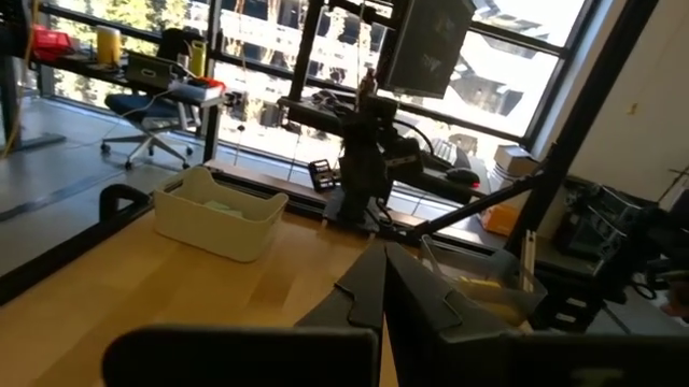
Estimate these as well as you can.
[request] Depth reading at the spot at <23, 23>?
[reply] Looks like 1.80 m.
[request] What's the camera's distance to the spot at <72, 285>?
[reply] Close to 0.43 m.
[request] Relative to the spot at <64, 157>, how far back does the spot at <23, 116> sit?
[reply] The spot at <23, 116> sits 0.41 m further back.
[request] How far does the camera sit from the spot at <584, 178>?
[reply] Maybe 2.86 m.
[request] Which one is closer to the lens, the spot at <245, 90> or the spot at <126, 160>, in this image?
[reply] The spot at <126, 160>, I think.
